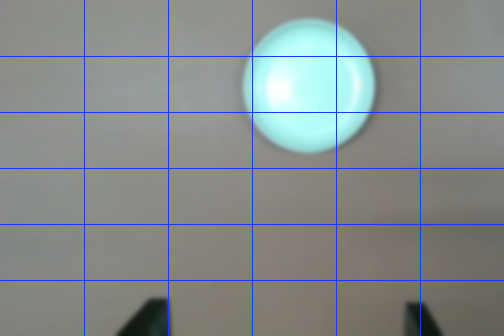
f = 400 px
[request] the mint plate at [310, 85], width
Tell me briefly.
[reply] Close to 8.0 in.
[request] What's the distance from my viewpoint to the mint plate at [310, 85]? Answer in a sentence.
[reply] Its depth is about 24.8 in.
